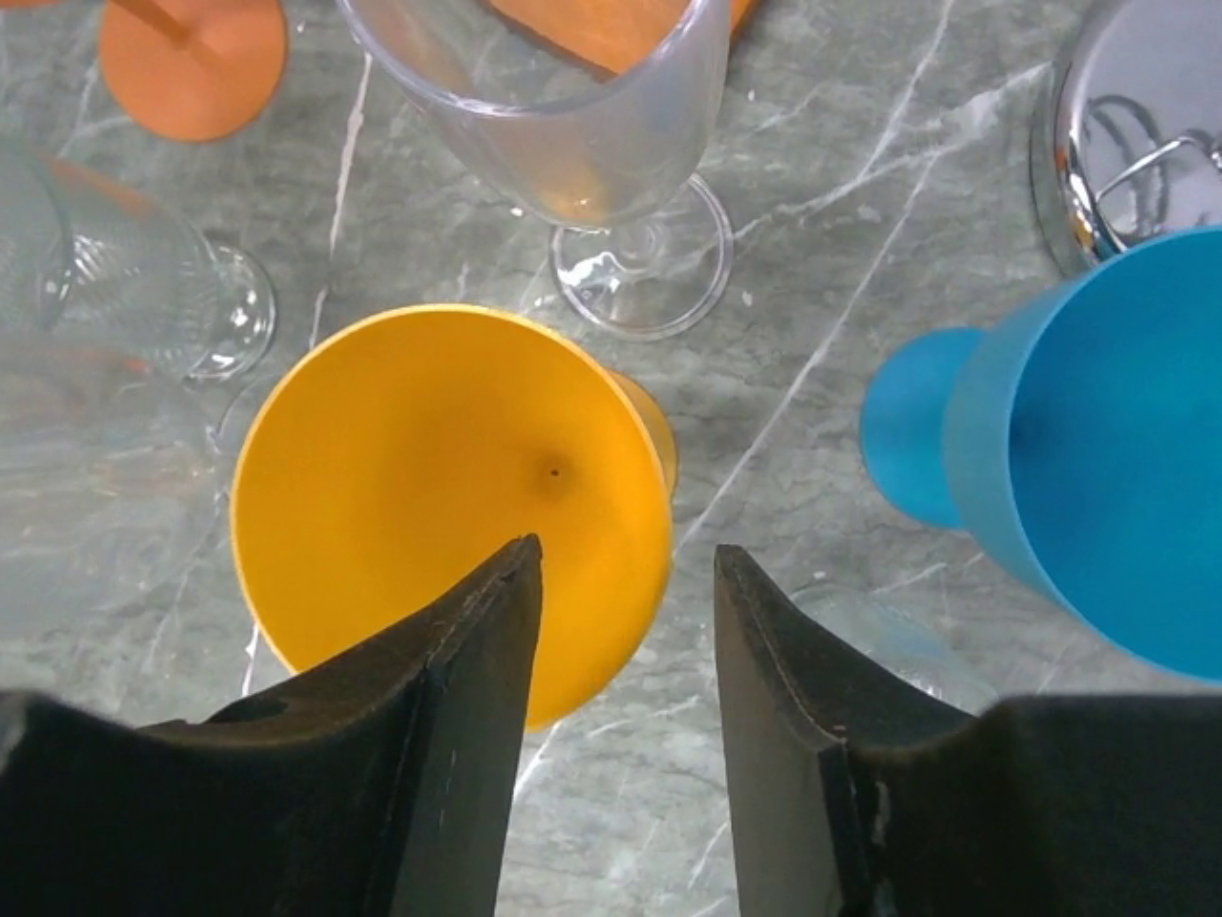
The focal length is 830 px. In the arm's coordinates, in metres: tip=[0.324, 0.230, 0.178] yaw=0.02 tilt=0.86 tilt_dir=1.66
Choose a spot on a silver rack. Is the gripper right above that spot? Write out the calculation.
Silver rack: at (1167, 96)
Spot straight below the gripper: (680, 496)
Gap right in the picture ≈ 0.171 m
Gap up in the picture ≈ 0.141 m
Picture right, in the arm's axes = (cos(yaw), sin(yaw)) = (cos(0.02), sin(0.02)) = (1.000, 0.020)
Picture up, in the arm's axes = (-sin(yaw), cos(yaw)) = (-0.020, 1.000)
Move = gap right * picture right + gap up * picture up = 0.171 * (1.000, 0.020) + 0.141 * (-0.020, 1.000) = (0.168, 0.144) m
Target = tip + move = (0.324, 0.230) + (0.168, 0.144) = (0.492, 0.374) m
Distance to move = sqrt(0.168^2 + 0.144^2) = 0.221 m
Lined up (within 0.02 m)? 0.221 >= 0.02, so no
